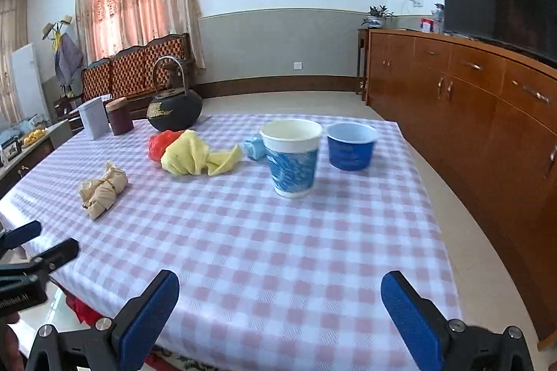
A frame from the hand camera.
Question: How much jaw opening does the white paper cup at pixel x=291, y=141 require? I need it in cm.
Answer: about 5.9 cm

Question: How far back from the lens is the white paper cup at pixel x=291, y=141? I need it in cm.
Answer: about 25.6 cm

Question: Estimate the actual length of the white paper cup at pixel x=291, y=141. I need it in cm.
Answer: about 10.0 cm

Question: Distance, the white paper cup at pixel x=291, y=141 to the shorter blue cup at pixel x=343, y=153? I need it in cm.
Answer: about 11.5 cm

